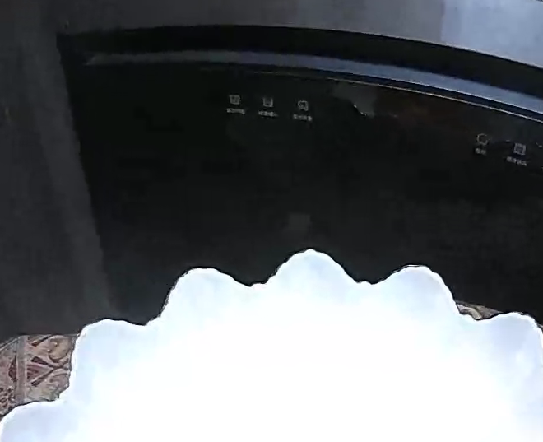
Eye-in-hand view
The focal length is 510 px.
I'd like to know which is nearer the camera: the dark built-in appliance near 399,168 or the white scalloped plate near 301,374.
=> white scalloped plate
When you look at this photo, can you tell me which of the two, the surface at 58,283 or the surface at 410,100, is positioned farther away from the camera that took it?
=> surface at 58,283
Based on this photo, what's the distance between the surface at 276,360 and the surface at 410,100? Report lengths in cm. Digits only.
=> 20.8
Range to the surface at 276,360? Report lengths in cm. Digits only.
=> 25.9
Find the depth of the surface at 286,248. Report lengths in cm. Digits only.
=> 45.6
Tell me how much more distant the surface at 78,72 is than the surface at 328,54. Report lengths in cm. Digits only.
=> 7.4
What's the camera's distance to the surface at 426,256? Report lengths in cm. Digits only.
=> 40.5
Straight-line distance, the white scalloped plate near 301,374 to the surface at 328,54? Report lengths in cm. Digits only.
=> 23.0
